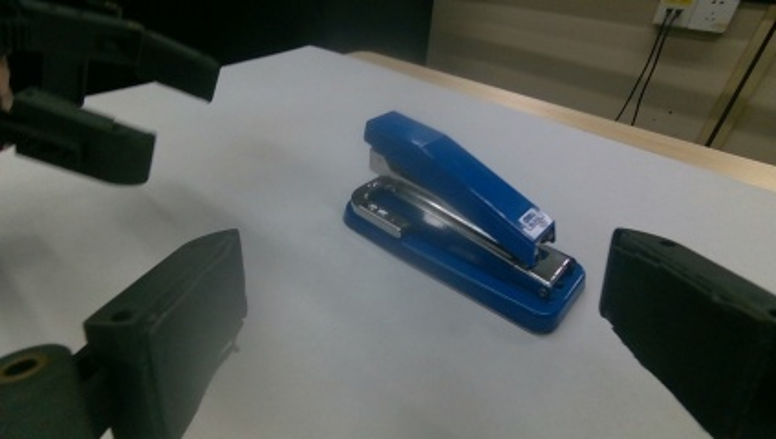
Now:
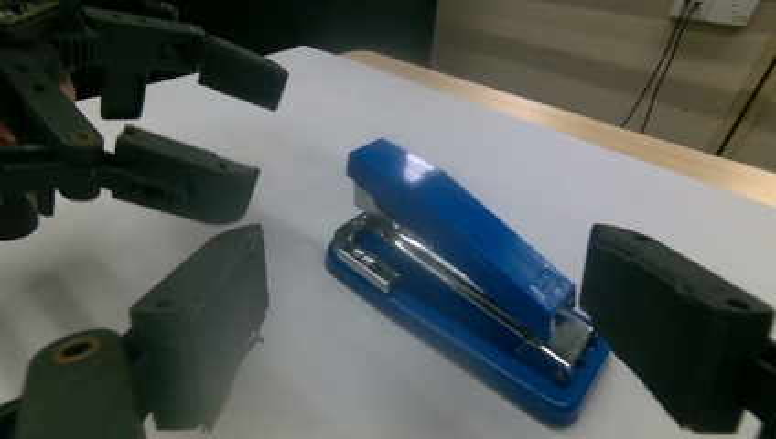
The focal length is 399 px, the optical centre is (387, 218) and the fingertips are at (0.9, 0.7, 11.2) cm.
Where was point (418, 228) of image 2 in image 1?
[425, 183]
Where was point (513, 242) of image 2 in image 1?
[504, 189]
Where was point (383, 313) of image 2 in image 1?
[395, 256]
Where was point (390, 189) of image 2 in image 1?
[401, 150]
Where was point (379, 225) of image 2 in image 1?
[391, 183]
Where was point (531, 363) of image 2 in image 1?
[520, 283]
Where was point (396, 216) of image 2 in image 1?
[406, 174]
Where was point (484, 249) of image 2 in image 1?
[480, 193]
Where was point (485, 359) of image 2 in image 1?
[483, 284]
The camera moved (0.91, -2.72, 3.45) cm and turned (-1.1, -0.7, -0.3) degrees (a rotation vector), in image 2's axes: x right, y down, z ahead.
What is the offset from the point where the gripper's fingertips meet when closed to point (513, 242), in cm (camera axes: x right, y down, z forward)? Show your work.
Match in image 1: (504, 189)
Lens distortion: small
Corrected for the turn = (504, 189) rotated by (1.1, 0.7, 0.3) degrees = (510, 182)
Shift in y = 182 - 242 = -60 px
Pixels from centre = 182 - 218 = -36 px
Depth = (focal length · move down - pixels from centre · move ahead) / shift = (399 · (-2.72) - (-36) · 3.45) / (-60) = (-1085.28 - (-124.2)) / (-60) = -961.08 / (-60) = 16.0 cm
Right of the camera = (x - centre x) · depth / focal length = (513 - 387) · 16.0 / 399 = 5.1 cm
Down from the camera = (y - centre y) · depth / focal length = (242 - 218) · 16.0 / 399 = 1.0 cm
Offset = (right, down, depth) - fingertips = (5.1, 1.0, 16.0) - (0.9, 0.7, 11.2) = (4.2, 0.3, 4.8) cm
Is that point where the fingertips would close? no
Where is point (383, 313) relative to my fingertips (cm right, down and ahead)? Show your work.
Match in image 1: (395, 256)
Lens distortion: small
Corrected for the turn = (395, 256) rotated by (1.1, 0.7, 0.3) degrees = (400, 248)
Shift in y = 248 - 313 = -65 px
Pixels from centre = 248 - 218 = 30 px
Depth = (focal length · move down - pixels from centre · move ahead) / shift = (399 · (-2.72) - 30 · 3.45) / (-65) = (-1085.28 - 103.5) / (-65) = -1188.78 / (-65) = 18.3 cm
Right of the camera = (x - centre x) · depth / focal length = (383 - 387) · 18.3 / 399 = -0.2 cm
Down from the camera = (y - centre y) · depth / focal length = (313 - 218) · 18.3 / 399 = 4.4 cm
Offset = (right, down, depth) - fingertips = (-0.2, 4.4, 18.3) - (0.9, 0.7, 11.2) = (-1.1, 3.7, 7.1) cm
Is that point where the fingertips would close? no
